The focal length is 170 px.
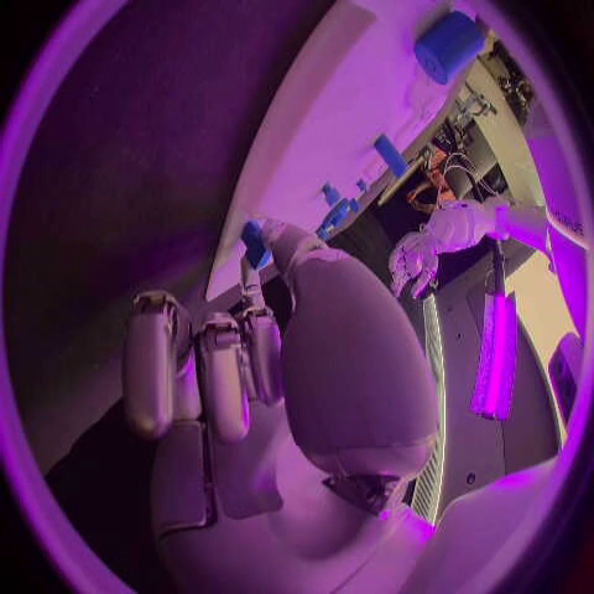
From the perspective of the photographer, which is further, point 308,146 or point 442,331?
point 442,331

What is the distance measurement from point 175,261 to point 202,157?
59 millimetres

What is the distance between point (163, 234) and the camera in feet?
0.232

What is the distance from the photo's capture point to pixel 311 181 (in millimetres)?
110

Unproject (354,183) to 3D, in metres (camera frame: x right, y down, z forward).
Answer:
(0.103, -0.152, 0.244)

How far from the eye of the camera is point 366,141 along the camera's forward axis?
0.369ft

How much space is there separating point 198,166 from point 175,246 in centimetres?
4.4

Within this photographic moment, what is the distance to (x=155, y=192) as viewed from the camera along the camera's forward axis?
0.169 ft

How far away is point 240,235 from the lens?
124 millimetres

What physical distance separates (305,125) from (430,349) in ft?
7.523

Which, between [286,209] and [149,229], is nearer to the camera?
[149,229]

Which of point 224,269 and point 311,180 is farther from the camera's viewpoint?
point 224,269

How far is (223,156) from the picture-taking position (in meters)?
0.066

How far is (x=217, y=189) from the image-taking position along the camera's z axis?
0.080 metres

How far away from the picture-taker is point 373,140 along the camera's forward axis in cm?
11.7

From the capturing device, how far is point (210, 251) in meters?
0.118

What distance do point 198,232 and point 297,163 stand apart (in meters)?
0.069

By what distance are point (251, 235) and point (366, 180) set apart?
0.272 m

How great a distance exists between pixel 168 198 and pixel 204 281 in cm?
9.2

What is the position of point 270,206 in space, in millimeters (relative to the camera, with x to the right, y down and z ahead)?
(-15, -46, 99)

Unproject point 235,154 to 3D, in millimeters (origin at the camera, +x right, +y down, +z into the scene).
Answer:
(-30, -59, 70)

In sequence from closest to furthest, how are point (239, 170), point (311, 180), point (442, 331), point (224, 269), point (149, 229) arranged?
point (149, 229)
point (239, 170)
point (311, 180)
point (224, 269)
point (442, 331)

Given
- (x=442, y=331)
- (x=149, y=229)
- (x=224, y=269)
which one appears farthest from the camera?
(x=442, y=331)
